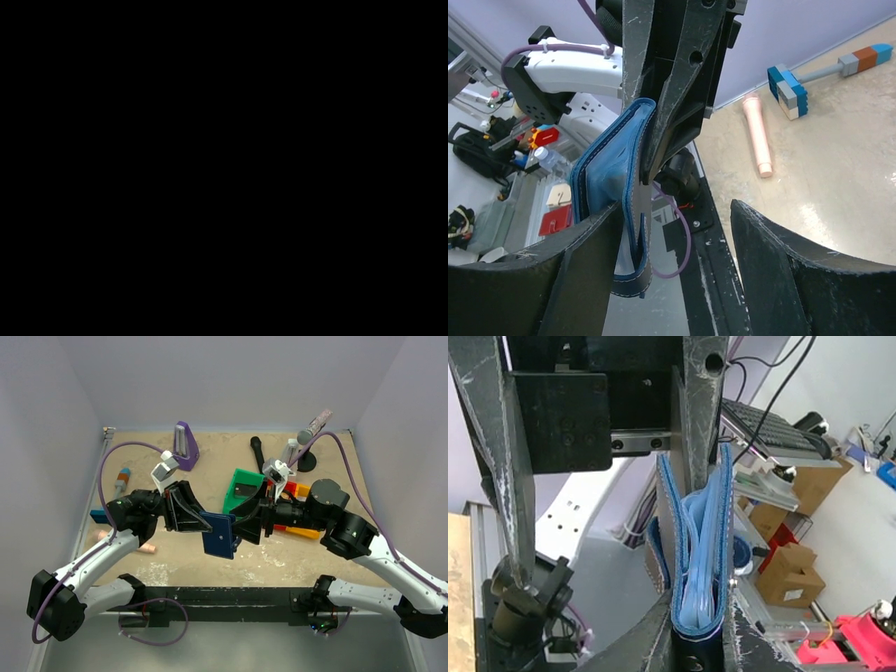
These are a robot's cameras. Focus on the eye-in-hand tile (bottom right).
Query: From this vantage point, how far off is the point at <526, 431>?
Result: I'd estimate 20.0 centimeters.
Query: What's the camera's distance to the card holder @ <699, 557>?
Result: The camera is 11.8 centimeters from the card holder @ <699, 557>.
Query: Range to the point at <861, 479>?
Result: I'd say 281.0 centimeters.
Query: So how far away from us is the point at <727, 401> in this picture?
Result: Roughly 73.1 centimeters.
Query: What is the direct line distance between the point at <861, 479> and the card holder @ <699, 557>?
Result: Roughly 297.9 centimeters.
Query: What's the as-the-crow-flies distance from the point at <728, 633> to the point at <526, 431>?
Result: Best guess: 14.0 centimeters.
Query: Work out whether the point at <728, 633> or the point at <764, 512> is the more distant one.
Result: The point at <764, 512> is the more distant one.
